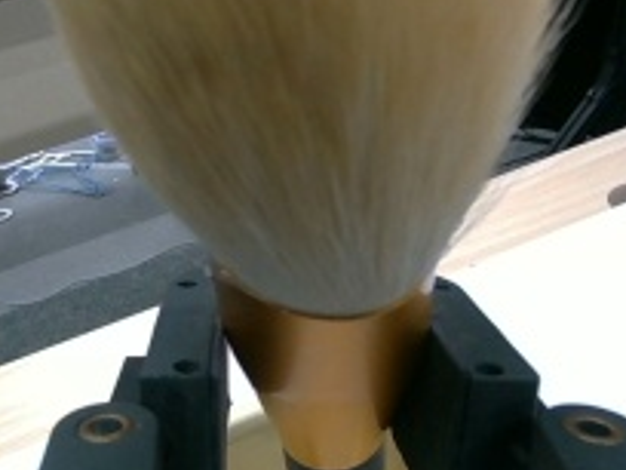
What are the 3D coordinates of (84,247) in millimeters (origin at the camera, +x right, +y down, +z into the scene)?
(-575, 30, 1623)

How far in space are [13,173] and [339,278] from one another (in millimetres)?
2144

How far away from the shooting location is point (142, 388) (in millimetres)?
74

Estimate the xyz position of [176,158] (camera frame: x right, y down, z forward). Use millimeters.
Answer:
(-13, -7, 63)

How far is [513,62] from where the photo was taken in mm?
64

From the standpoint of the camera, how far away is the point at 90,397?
34.6 cm

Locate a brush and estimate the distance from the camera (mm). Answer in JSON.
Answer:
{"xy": [326, 185], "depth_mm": 63}

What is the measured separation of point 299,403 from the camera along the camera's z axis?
86mm

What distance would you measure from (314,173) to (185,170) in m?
0.01

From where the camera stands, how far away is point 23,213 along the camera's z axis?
1.80 meters

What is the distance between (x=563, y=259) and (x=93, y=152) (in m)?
1.89

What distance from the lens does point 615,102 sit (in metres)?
1.42

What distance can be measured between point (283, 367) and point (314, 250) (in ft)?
0.07

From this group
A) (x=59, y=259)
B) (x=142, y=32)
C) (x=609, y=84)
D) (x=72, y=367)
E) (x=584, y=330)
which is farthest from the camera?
(x=59, y=259)

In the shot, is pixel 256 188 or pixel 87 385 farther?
pixel 87 385

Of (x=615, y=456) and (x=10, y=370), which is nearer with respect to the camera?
(x=615, y=456)

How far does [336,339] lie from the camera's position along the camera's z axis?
0.08 m

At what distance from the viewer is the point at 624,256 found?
381mm
